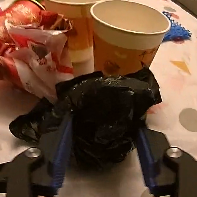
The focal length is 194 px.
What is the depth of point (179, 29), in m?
0.329
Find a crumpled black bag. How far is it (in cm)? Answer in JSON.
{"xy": [103, 112], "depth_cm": 10.4}
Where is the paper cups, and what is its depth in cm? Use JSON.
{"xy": [128, 36], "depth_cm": 14.4}
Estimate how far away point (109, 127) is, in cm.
10.5
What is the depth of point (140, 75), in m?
0.128
